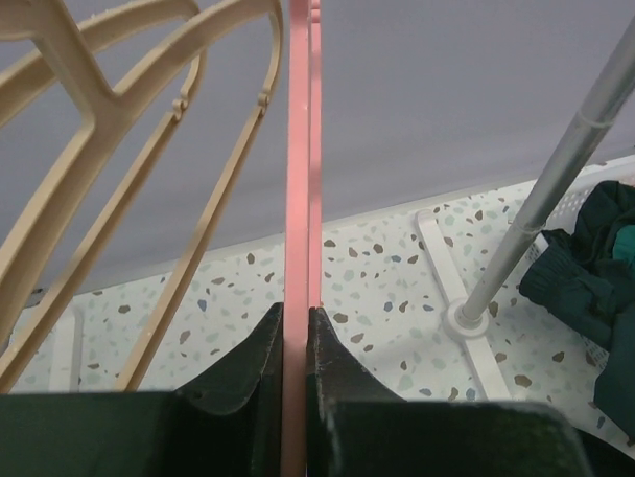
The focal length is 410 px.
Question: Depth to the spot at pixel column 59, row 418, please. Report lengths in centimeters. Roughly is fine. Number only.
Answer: 3

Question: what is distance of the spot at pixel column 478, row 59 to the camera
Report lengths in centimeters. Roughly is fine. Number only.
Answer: 50

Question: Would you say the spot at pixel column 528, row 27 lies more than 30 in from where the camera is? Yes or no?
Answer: No.

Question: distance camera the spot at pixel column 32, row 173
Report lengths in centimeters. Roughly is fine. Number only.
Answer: 49

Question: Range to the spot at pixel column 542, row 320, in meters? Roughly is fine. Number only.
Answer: 0.56

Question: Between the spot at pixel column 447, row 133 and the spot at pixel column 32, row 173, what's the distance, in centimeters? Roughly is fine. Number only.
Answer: 55

